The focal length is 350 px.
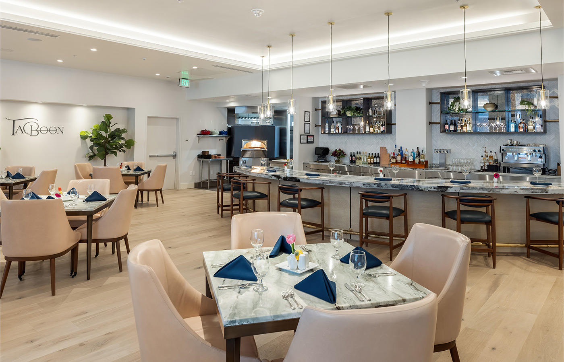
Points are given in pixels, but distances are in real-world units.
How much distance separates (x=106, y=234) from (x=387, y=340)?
11.2 ft

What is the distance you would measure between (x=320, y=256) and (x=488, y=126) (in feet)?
20.9

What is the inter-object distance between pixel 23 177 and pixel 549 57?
8151mm

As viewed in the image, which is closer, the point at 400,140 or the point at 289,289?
the point at 289,289

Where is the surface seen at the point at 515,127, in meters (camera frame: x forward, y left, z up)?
(6.59, -4.34, 0.99)

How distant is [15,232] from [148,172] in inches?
197

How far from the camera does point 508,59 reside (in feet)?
16.6

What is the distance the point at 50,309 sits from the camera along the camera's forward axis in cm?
299

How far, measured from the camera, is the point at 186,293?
6.59 ft

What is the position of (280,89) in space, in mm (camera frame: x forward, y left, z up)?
(7781, 22, 2003)

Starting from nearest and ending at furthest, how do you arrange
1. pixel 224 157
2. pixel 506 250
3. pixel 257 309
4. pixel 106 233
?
pixel 257 309, pixel 106 233, pixel 506 250, pixel 224 157

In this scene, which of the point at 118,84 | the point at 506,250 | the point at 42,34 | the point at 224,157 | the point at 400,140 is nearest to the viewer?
the point at 506,250

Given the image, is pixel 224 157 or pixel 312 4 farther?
pixel 224 157

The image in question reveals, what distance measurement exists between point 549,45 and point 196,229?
18.9 ft

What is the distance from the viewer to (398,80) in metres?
6.18

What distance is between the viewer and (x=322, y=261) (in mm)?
2105

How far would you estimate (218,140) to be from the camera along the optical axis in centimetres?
1126

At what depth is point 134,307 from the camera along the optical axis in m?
1.49

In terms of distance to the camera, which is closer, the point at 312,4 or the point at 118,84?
the point at 312,4

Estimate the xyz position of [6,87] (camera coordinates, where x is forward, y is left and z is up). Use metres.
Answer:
(7.53, 5.86, 1.98)

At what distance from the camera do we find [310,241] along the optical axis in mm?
5055

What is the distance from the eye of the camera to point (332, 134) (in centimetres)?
928

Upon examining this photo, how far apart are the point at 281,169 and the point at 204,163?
475cm
